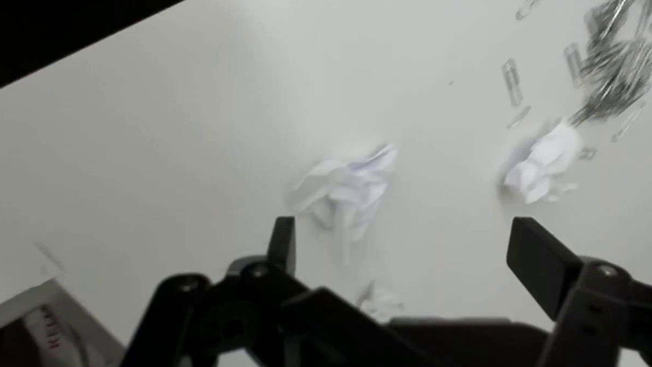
- how far away is the crumpled paper at x=348, y=191 from the camera in this shot
- 349 mm.
- how far away is the paper clips at x=618, y=71 from the camera in this shot
- 383 mm.
- how far away is point x=401, y=210 from the camera in this shot
- 378 mm.
- how far away is point x=237, y=56 from the camera in this shot
- 292 mm.
- how far away is point x=403, y=32 from the camera in this shot
- 317 mm.
- how far away is point x=117, y=257 from the camera in this shot
- 329 mm.
- Looking from the camera, how much further away is point x=554, y=206 than point x=66, y=224?
- 117 mm.
